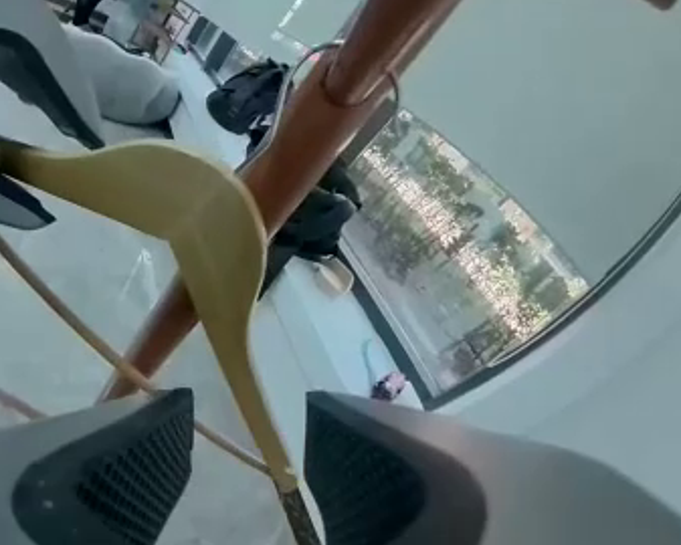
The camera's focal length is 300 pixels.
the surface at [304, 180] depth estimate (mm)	131
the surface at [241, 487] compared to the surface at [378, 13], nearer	surface at [378, 13]
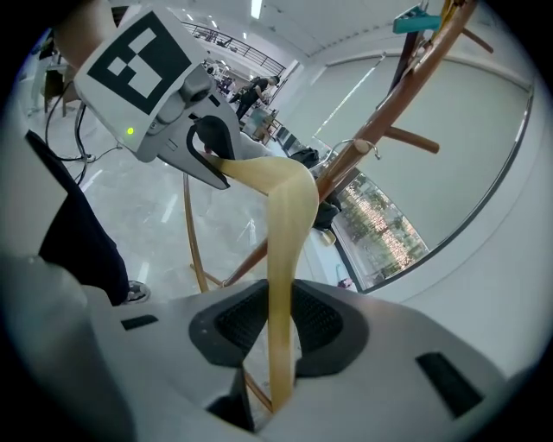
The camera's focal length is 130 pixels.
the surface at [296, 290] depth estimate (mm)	93
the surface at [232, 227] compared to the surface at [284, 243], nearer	surface at [284, 243]
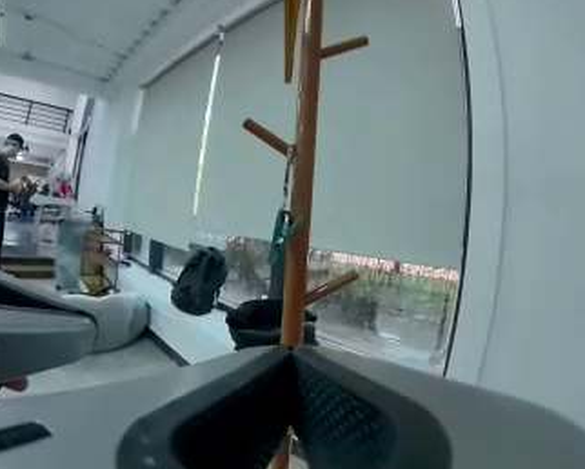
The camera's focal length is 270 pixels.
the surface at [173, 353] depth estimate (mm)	1745
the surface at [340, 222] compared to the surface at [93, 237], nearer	surface at [340, 222]
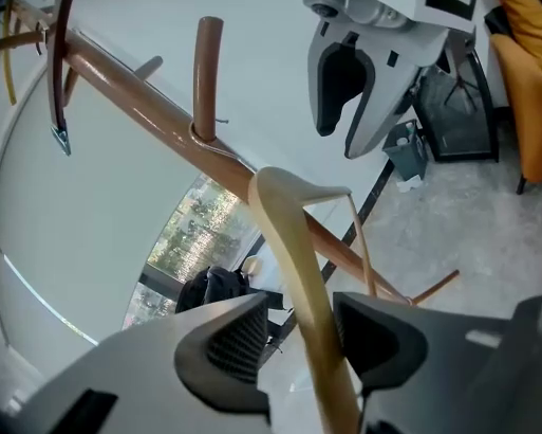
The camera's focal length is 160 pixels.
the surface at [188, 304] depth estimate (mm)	682
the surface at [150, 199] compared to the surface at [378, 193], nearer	surface at [150, 199]
